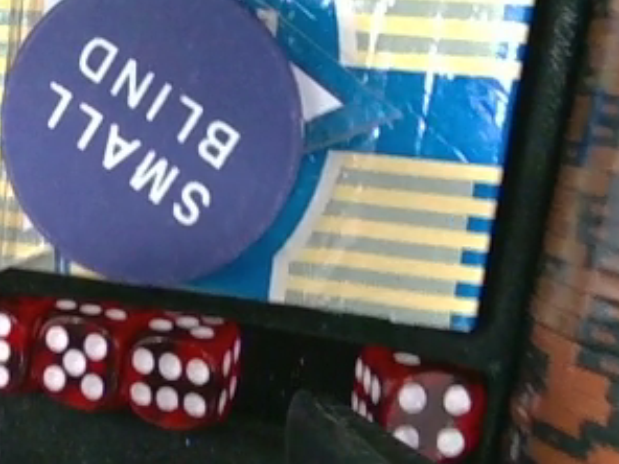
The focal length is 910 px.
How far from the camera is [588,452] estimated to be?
0.137m

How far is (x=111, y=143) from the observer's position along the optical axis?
13.9 cm

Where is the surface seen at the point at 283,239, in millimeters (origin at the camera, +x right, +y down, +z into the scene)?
(-5, 1, 150)

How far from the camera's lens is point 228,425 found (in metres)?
0.180

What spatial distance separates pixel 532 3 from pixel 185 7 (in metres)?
0.049

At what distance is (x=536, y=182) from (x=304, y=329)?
4.4cm

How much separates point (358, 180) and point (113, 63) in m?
0.042

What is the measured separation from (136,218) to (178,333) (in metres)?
0.028

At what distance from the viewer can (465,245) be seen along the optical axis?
0.148m

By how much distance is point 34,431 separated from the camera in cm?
18.4

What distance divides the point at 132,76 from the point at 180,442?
0.080 metres

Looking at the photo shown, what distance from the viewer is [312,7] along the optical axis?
14.3cm

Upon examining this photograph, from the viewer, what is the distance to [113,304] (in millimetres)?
162

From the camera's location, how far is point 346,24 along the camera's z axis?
14.3 cm

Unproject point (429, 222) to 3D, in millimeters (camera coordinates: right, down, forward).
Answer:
(17, -1, 148)

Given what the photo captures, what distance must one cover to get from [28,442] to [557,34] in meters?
0.126

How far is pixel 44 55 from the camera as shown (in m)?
0.137

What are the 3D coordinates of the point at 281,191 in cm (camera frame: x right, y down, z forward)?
(-0.5, -0.6, 13.8)
